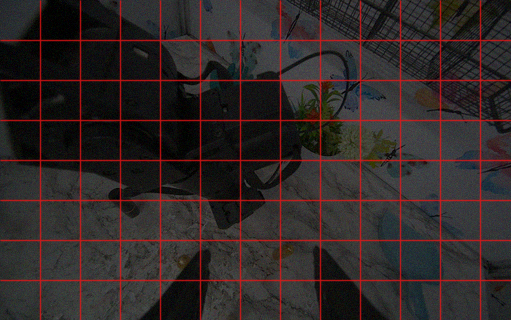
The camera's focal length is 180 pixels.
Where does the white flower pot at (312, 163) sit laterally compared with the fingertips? 0.113 metres to the right
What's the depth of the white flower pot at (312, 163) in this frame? 0.372 metres
